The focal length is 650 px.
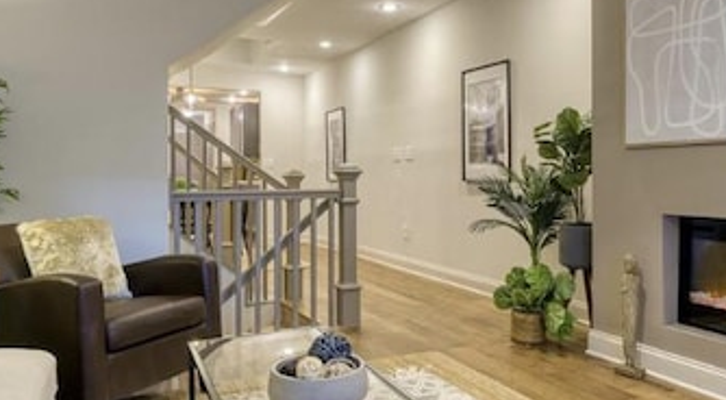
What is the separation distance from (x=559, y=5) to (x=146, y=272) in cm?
297

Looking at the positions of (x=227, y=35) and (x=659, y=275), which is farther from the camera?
(x=227, y=35)

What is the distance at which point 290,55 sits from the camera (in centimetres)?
732

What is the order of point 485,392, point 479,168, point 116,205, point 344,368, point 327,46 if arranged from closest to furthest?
point 344,368
point 485,392
point 116,205
point 479,168
point 327,46

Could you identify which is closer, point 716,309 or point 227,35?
point 716,309

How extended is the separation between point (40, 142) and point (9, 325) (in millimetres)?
1225

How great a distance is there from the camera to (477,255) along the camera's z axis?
496 centimetres

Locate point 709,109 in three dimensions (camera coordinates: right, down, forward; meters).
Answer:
(1.42, -0.37, 2.72)

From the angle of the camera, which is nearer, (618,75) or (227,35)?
(618,75)

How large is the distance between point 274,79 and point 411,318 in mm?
4946

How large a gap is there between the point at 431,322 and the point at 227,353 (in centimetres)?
221

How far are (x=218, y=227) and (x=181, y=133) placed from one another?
3772 millimetres

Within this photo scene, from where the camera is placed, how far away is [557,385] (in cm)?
285

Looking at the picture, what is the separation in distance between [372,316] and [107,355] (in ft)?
7.18

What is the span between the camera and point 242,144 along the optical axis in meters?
8.23

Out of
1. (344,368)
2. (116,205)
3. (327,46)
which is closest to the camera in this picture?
(344,368)

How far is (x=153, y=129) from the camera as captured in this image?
3.49m

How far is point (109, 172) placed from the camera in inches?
134

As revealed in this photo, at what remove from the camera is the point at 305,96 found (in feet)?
27.7

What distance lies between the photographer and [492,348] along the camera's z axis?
3401 mm

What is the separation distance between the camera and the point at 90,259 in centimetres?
274

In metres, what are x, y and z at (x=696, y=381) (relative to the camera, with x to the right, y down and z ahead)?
(1.41, 0.77, 2.81)

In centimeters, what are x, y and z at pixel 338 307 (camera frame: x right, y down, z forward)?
(-16, 66, 396)
